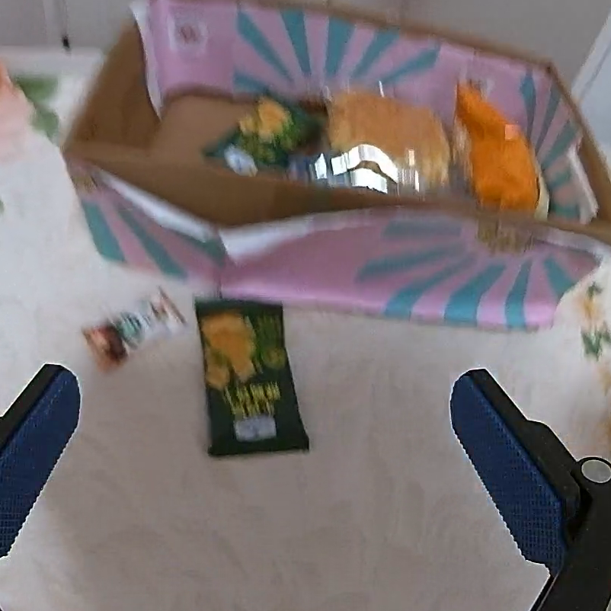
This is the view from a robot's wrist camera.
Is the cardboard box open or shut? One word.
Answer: Open
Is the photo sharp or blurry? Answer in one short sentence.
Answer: The photo is rather blurry.
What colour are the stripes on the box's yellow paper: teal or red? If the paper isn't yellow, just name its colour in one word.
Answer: Pink
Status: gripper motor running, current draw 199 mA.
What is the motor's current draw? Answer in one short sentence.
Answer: The motor is drawing 199 mA.
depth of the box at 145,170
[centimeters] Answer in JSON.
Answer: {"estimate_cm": 21.0}
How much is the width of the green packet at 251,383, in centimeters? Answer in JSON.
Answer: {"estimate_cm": 4.7}
